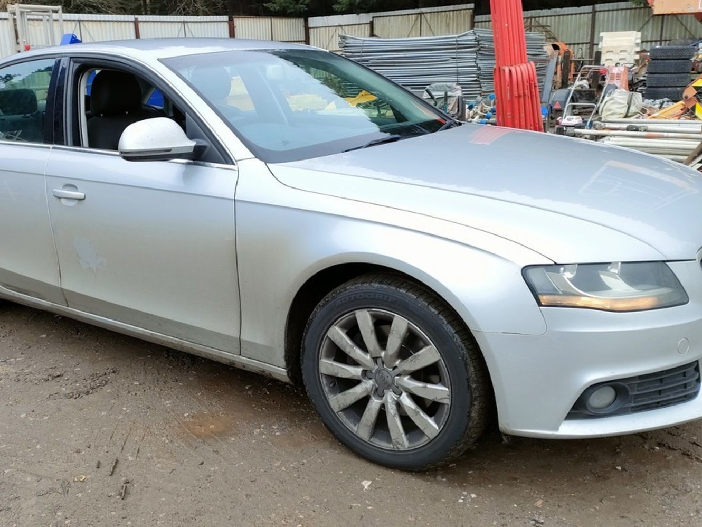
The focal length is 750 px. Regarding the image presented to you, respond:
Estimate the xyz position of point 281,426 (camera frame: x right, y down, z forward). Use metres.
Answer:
(-0.31, 0.73, 3.34)

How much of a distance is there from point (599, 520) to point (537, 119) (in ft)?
26.7

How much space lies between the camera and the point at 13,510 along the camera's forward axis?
2763 millimetres

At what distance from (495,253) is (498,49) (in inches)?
331

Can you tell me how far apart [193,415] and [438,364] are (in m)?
1.32

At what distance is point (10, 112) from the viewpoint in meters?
4.09

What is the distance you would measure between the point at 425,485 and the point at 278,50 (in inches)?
94.1

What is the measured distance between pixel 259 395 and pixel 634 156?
2.11 metres

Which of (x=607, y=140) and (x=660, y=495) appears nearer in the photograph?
(x=660, y=495)

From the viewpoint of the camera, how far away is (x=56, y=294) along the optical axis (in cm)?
389

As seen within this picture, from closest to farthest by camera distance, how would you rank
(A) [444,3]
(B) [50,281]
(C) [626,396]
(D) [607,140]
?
(C) [626,396], (B) [50,281], (D) [607,140], (A) [444,3]

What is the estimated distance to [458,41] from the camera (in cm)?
1541

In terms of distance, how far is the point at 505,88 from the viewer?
962 centimetres

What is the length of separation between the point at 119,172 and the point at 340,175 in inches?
44.3

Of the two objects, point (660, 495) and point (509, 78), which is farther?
point (509, 78)

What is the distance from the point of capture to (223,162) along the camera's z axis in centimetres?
315

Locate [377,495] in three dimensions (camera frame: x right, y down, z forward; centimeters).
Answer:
(10, 87, 280)

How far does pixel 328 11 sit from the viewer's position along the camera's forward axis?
33.2 meters

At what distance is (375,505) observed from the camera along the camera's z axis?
9.01 ft

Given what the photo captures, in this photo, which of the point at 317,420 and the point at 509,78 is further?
the point at 509,78

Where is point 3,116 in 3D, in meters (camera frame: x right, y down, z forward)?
(-1.94, -0.82, 4.13)

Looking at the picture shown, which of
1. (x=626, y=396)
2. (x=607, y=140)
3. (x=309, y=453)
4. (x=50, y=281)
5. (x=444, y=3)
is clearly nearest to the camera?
(x=626, y=396)

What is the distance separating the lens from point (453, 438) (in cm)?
273
